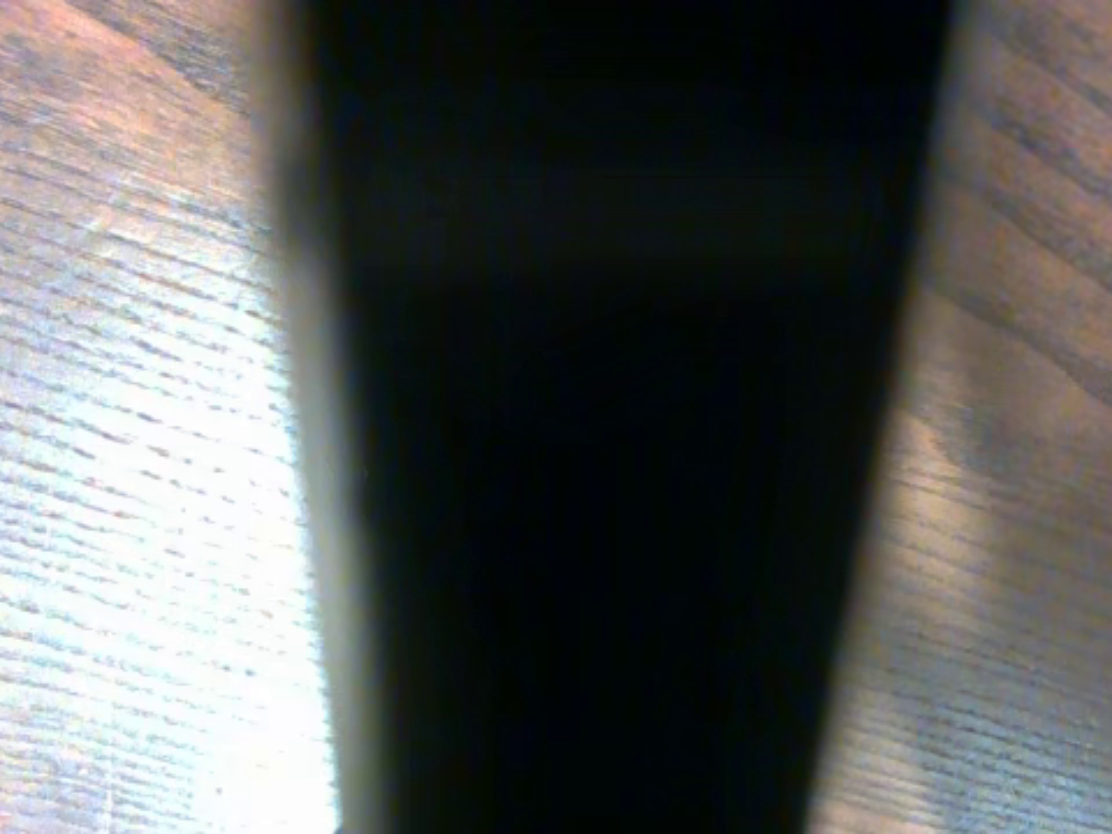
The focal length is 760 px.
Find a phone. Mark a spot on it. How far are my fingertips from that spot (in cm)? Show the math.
Where the fingertips would meet: pixel (544, 685), depth: about 9.5 cm
Phone: pixel (594, 464), depth: about 12.2 cm
Ahead = object depth - fingertip depth = 12.2 - 9.5 = 2.7 cm
Right of the fingertips: about 0.8 cm
Down from the fingertips: about -2.6 cm
Total distance = sqrt(ahead^2 + right^2 + down^2) = sqrt(2.7^2 + 0.8^2 + (-2.6)^2) = 3.8 cm
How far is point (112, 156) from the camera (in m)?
0.10
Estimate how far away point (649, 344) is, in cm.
11.6
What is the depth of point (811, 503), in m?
0.13
